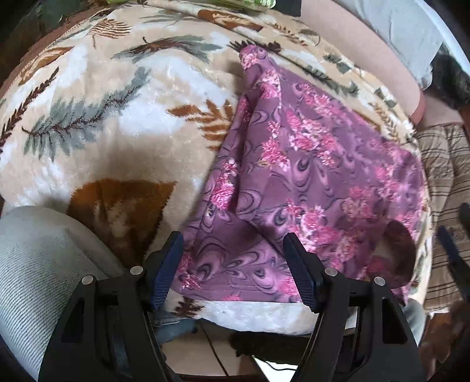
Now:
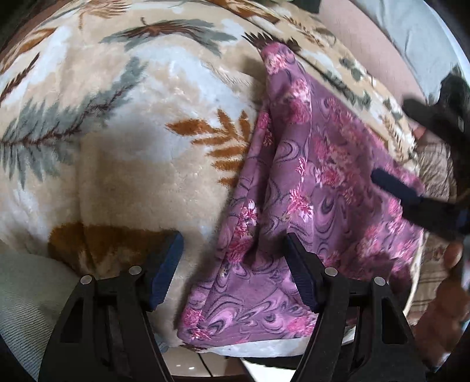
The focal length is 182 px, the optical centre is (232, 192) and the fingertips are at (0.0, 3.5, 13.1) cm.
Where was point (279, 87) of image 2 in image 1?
[253, 78]
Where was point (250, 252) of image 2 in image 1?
[234, 200]
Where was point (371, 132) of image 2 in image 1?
[353, 112]
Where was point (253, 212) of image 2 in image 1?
[233, 166]
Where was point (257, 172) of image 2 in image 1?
[237, 139]
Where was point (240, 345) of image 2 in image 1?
[233, 306]
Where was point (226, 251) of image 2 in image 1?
[211, 195]
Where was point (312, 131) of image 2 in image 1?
[282, 105]
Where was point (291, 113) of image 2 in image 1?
[261, 93]
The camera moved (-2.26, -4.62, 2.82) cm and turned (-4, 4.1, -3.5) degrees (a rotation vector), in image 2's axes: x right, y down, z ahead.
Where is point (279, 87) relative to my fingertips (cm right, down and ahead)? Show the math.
Match in image 1: (253, 78)
Lens distortion: large, but it has little effect on this depth
Without the rotation = (253, 78) rotated by (4, -4.1, 3.5) degrees = (248, 62)
Disparity in x = 248 - 279 = -31 px
Pixels from centre = 248 - 232 = 16 px
Depth = (focal length * move right - pixels from centre * move ahead) / disparity = (182 * (-2.26) - 16 * 2.82) / (-31) = (-411.32 - 45.12) / (-31) = -456.44 / (-31) = 14.7 cm
Right of the camera ≈ 4.4 cm
Down from the camera ≈ -10.0 cm
Offset = (right, down, depth) - fingertips = (4.4, -10.0, 14.7) - (0.0, 3.5, 13.1) = (4.4, -13.5, 1.6) cm
Between the fingers? no
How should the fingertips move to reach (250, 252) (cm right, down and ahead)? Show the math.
Match in image 1: (234, 200)
Lens distortion: small
Without the rotation = (234, 200) rotated by (4, -4.1, 3.5) degrees = (221, 187)
Disparity in y = 187 - 252 = -65 px
Pixels from centre = 187 - 192 = -5 px
Depth = (focal length * move down - pixels from centre * move ahead) / disparity = (182 * (-4.62) - (-5) * 2.82) / (-65) = (-840.84 - (-14.1)) / (-65) = -826.74 / (-65) = 12.7 cm
Right of the camera = (x - centre x) * depth / focal length = (250 - 232) * 12.7 / 182 = 1.3 cm
Down from the camera = (y - centre y) * depth / focal length = (252 - 192) * 12.7 / 182 = 4.2 cm
Offset = (right, down, depth) - fingertips = (1.3, 4.2, 12.7) - (0.0, 3.5, 13.1) = (1.3, 0.7, -0.4) cm
Between the fingers? yes
